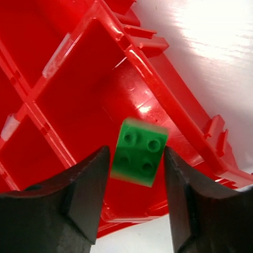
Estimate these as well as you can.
the tray located at (50, 105) horizontal side vs hand: left
forward gap from the gripper tips along the approach axis to the tray located at (50, 105) (centimeters): 6
measured fingertip distance to the green brick located at (139, 151) (centimeters): 1
